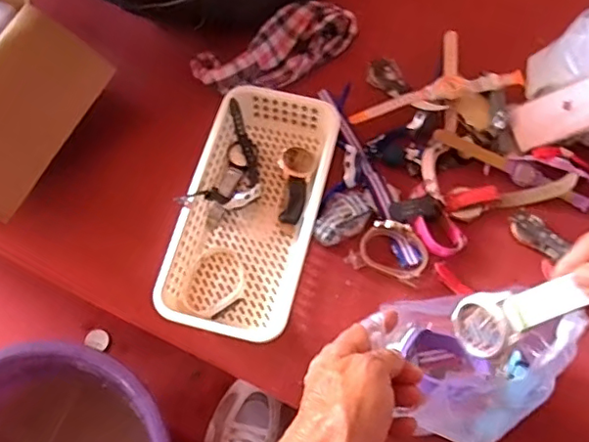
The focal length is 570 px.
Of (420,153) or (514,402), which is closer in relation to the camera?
(514,402)

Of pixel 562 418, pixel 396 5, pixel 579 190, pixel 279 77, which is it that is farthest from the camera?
pixel 396 5

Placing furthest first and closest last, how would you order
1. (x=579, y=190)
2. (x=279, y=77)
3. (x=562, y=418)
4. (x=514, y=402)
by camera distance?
(x=279, y=77)
(x=579, y=190)
(x=562, y=418)
(x=514, y=402)

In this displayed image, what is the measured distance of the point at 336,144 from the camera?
61.3cm

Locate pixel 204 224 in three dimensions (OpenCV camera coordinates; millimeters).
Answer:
(-96, 4, 612)

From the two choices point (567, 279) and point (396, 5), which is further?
point (396, 5)

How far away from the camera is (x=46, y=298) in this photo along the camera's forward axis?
0.769 metres

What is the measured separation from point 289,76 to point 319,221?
0.200 metres

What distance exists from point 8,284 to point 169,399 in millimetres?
275

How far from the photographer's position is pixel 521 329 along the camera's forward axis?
35.6cm

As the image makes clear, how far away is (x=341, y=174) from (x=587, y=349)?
0.982 feet

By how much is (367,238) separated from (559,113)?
23.8 cm

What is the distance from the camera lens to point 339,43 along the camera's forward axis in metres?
0.710

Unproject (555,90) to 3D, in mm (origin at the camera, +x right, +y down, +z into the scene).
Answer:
(277, -139, 605)

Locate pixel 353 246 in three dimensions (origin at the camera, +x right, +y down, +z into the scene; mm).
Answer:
(62, 27, 593)

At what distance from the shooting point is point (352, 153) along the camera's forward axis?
2.026 ft

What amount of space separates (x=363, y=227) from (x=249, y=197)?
125 millimetres

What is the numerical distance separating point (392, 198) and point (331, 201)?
7.1 centimetres

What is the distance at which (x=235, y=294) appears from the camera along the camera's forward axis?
576 millimetres

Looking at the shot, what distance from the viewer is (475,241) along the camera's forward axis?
631 mm

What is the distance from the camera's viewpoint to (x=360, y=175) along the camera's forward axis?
2.071ft

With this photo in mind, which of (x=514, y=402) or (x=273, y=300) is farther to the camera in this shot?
(x=273, y=300)

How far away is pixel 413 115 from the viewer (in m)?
0.636
